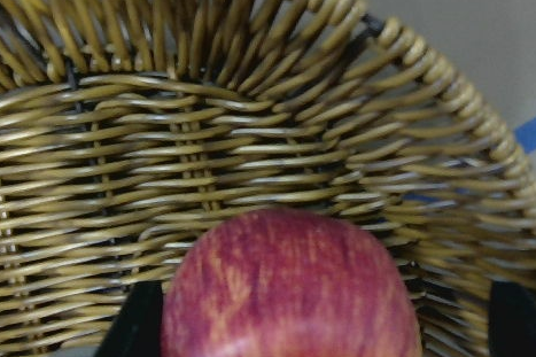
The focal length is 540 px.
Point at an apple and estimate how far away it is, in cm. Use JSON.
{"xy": [290, 305], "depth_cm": 11.3}
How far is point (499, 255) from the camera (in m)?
0.164
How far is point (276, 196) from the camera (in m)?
0.176
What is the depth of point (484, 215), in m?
0.159
